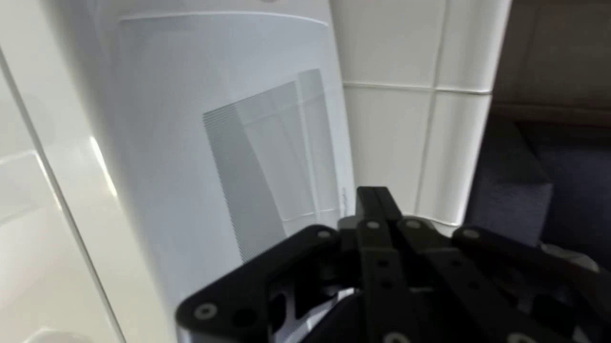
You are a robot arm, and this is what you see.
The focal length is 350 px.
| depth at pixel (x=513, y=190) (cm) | 66 |
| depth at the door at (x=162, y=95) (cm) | 16 |
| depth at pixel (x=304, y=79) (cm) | 30 |
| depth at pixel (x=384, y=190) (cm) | 16 |
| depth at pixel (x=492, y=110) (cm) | 117 |
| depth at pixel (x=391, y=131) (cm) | 40 |
